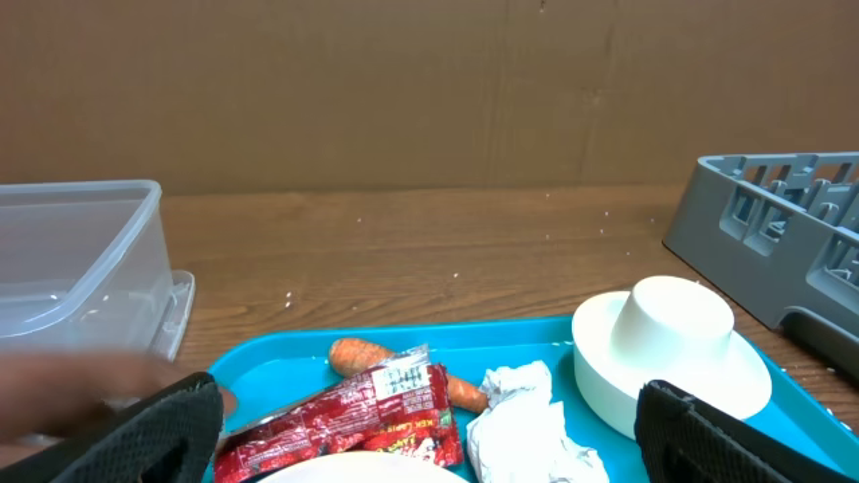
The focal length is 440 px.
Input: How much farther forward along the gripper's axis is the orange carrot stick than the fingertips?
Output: 16.7 centimetres.
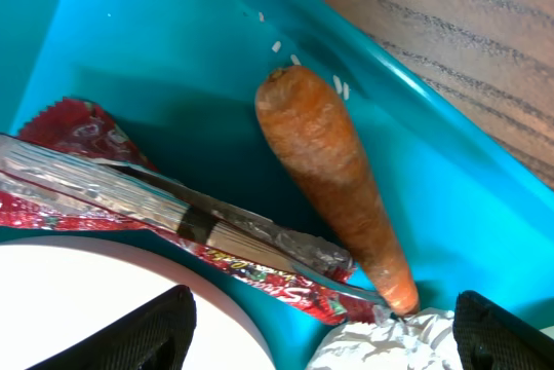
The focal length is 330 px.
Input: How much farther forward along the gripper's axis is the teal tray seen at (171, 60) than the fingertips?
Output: 5.7 centimetres.
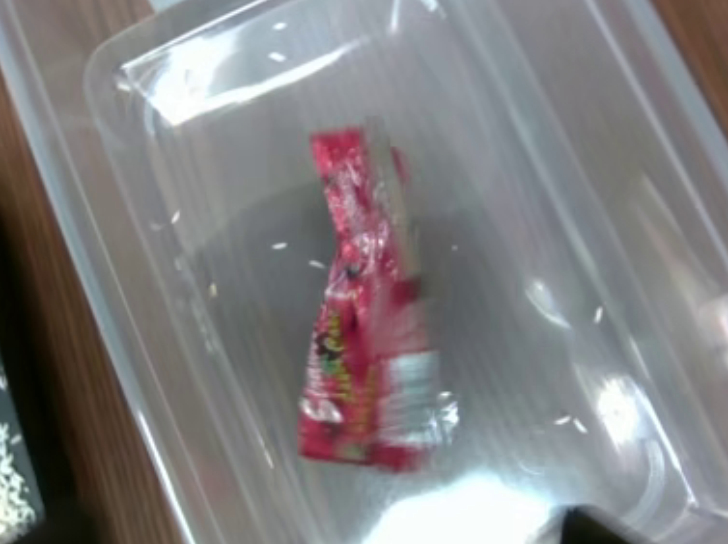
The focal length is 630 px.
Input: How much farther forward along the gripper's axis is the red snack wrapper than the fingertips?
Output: 11.5 centimetres.
